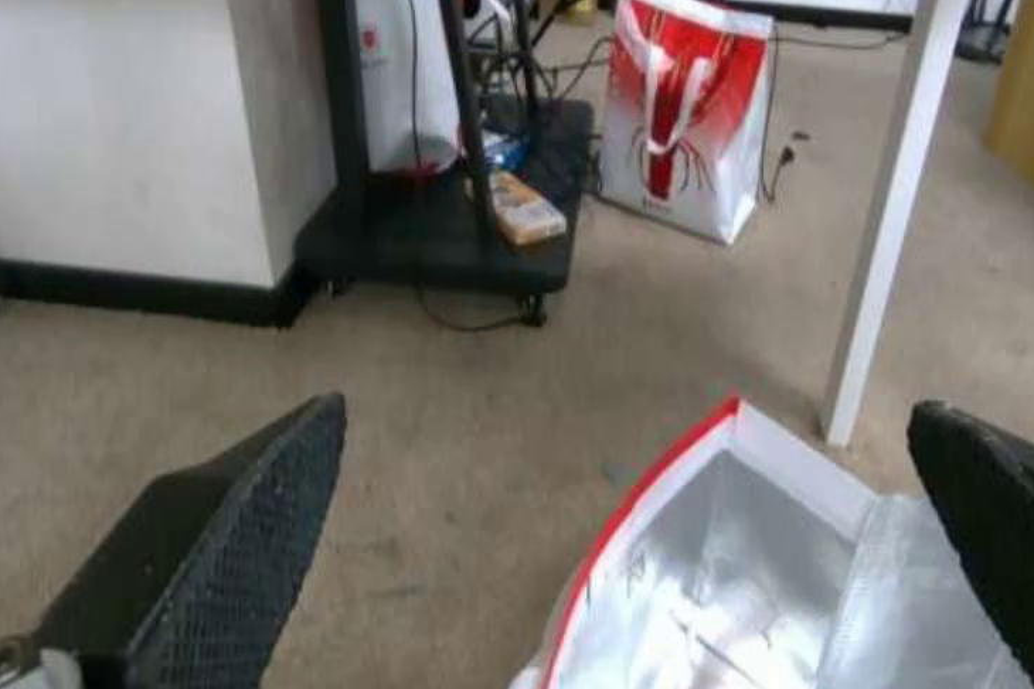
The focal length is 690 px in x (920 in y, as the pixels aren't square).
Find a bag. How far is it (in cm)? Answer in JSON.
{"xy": [689, 91], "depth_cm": 120.8}
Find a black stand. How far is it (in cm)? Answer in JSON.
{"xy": [387, 225], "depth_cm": 109.8}
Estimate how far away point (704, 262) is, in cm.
125.1
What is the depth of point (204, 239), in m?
0.99
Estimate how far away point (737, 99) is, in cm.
119.0
